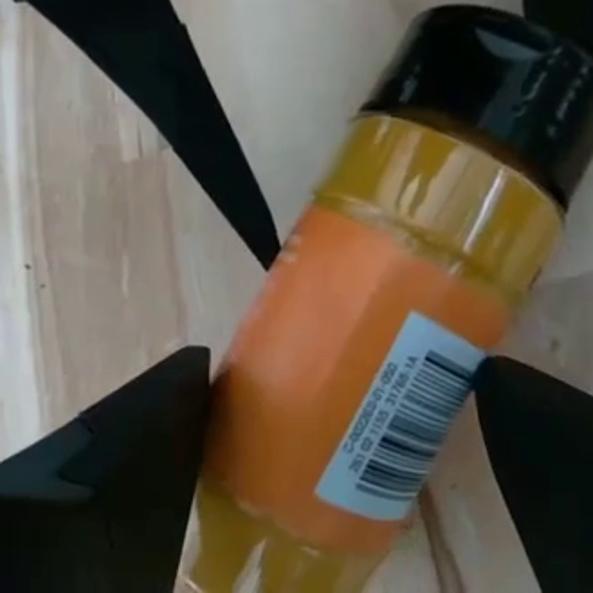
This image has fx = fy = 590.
> Tell me how to nudge the arm so it's aiming right at the barcode label located at [375, 473]. Measure in cm. Return JSON. Positive means left and up.
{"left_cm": -0.2, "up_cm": -0.4}
